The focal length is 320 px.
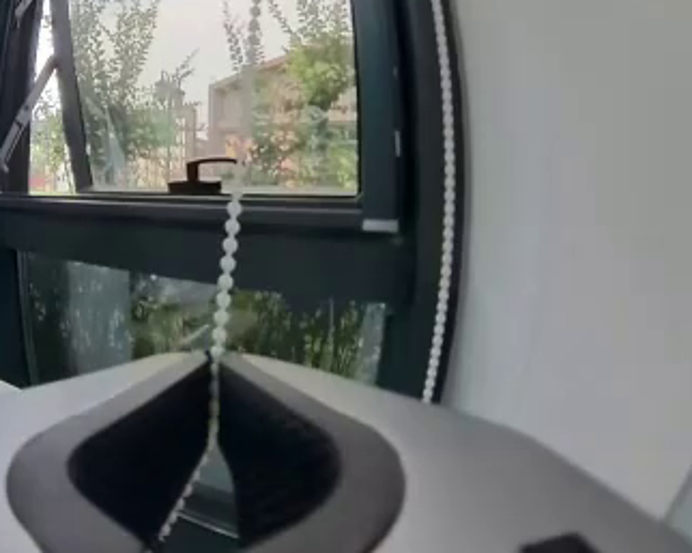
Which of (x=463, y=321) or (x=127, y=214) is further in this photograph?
(x=127, y=214)

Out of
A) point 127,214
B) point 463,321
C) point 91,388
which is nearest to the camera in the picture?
point 91,388

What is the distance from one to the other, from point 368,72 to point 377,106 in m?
0.035

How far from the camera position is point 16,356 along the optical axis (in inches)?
18.82

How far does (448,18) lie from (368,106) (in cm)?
10.4

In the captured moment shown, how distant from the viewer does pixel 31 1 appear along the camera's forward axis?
0.941ft

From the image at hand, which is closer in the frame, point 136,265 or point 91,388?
point 91,388

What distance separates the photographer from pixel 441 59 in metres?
0.238

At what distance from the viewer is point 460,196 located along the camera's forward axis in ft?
0.867

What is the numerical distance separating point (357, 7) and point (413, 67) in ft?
0.297

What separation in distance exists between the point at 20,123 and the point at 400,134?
2.299 feet

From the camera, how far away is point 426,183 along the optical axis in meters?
0.266

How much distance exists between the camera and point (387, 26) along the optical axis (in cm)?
26.1

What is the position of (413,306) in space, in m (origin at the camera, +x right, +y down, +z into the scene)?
(0.058, 0.026, 0.298)

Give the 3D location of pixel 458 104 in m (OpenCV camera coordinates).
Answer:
(0.098, -0.129, 0.246)

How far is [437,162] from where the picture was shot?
260mm

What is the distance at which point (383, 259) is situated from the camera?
0.333m

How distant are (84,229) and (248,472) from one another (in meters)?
0.418

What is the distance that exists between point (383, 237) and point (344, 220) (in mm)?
43

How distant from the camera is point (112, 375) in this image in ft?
0.261

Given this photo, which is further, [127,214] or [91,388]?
[127,214]

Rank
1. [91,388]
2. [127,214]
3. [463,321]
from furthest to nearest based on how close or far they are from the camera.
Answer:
1. [127,214]
2. [463,321]
3. [91,388]

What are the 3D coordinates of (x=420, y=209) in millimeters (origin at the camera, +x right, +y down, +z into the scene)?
(62, -52, 274)
